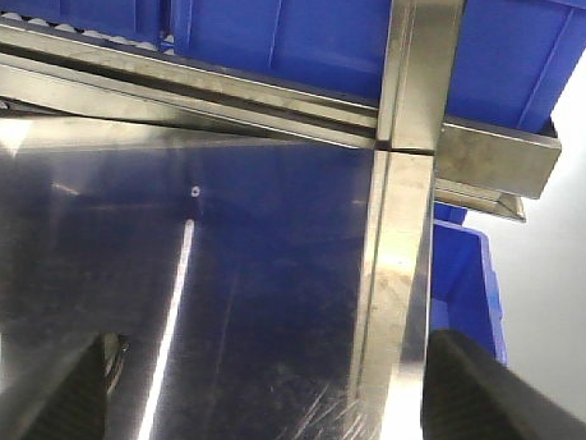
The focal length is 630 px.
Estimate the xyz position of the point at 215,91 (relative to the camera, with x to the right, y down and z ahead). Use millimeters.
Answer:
(-88, -146, 719)

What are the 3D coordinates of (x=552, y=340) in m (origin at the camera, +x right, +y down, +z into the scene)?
(0.583, 0.273, 1.469)

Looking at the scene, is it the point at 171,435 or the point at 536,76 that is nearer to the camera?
the point at 171,435

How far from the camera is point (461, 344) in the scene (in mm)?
113

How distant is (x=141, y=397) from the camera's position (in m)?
0.40

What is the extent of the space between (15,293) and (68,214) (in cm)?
10.5

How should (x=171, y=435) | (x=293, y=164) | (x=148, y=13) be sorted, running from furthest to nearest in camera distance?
(x=148, y=13), (x=293, y=164), (x=171, y=435)

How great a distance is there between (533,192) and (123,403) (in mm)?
511

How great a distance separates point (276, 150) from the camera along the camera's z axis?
667mm

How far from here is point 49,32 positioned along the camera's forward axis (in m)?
0.72

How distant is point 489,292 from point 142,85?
783 millimetres

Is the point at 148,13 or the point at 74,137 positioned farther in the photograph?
the point at 148,13

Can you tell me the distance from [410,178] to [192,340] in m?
0.29

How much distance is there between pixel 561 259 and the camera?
67.51 inches

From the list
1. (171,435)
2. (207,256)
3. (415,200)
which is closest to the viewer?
(171,435)

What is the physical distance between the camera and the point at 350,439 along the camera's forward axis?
376mm

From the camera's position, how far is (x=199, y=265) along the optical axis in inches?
19.89

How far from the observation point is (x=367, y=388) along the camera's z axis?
407mm

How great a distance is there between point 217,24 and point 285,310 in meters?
0.40

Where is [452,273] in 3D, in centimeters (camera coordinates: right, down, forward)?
(33.8, 11.3, 136.4)

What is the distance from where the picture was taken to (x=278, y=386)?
407mm

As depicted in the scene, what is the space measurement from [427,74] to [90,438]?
56.5cm

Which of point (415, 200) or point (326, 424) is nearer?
point (326, 424)
